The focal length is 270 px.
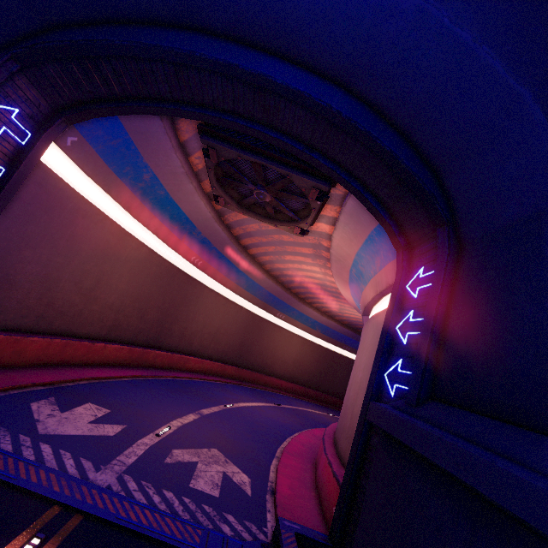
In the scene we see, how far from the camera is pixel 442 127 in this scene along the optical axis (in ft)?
21.9

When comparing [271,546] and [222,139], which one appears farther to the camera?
[222,139]

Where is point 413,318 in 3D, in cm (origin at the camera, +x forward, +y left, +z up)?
(781, -397, -126)

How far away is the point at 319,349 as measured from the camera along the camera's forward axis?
4119 cm

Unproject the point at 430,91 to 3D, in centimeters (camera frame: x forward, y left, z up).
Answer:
(642, -366, 428)

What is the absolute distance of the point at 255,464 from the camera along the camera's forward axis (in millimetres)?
11172

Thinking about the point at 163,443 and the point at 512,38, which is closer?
the point at 512,38

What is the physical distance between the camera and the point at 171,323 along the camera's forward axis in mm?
22281

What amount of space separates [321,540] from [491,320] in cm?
690

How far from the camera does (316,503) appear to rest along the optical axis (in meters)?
9.61

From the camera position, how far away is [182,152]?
512 inches

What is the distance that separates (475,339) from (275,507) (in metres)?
7.77

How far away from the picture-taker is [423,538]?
4418 millimetres

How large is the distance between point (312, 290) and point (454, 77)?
25.4 metres

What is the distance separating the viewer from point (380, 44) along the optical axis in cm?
645

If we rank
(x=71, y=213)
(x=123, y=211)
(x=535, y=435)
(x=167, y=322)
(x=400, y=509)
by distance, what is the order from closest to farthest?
(x=535, y=435) → (x=400, y=509) → (x=71, y=213) → (x=123, y=211) → (x=167, y=322)

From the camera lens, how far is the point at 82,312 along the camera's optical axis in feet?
47.8

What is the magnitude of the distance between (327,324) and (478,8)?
119ft

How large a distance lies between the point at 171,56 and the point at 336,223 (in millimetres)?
8843

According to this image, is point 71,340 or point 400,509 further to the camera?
point 71,340

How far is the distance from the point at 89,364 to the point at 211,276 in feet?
38.3

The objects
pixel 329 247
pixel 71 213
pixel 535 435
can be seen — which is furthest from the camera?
pixel 329 247

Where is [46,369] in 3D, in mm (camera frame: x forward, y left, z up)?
(12305, 10209, -4287)
